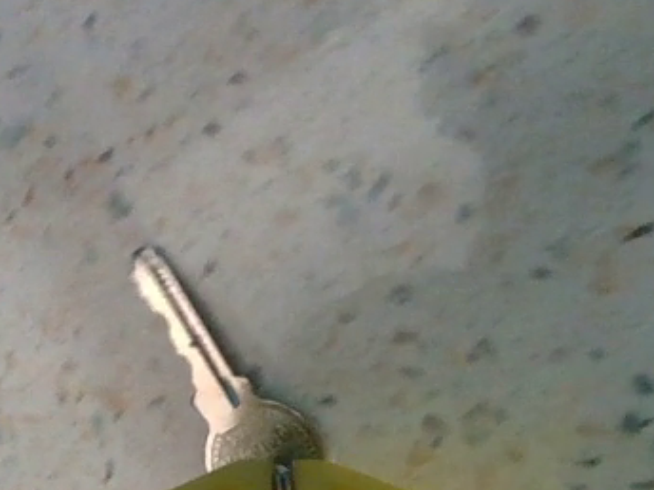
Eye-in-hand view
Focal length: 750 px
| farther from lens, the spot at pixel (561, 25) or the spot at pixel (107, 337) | the spot at pixel (107, 337) |
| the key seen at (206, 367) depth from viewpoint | 10 cm |
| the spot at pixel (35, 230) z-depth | 10 cm |
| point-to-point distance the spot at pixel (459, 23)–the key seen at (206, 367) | 5 cm |
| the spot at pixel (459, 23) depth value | 8 cm |
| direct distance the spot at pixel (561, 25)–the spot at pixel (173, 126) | 5 cm |
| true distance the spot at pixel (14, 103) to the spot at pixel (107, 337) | 4 cm |
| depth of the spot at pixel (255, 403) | 10 cm |
